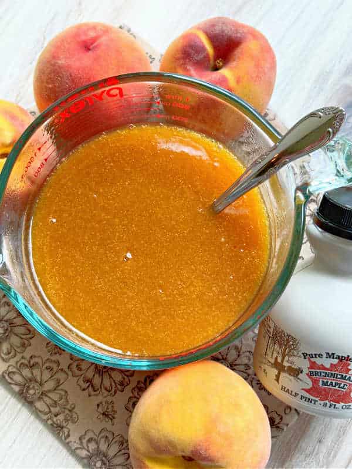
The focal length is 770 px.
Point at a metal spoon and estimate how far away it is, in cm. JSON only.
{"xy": [286, 151], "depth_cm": 40.2}
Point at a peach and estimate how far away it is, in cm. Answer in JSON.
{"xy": [85, 60], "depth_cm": 48.0}
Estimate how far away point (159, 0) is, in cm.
55.2
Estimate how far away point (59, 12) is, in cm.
54.3
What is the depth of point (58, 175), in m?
0.460
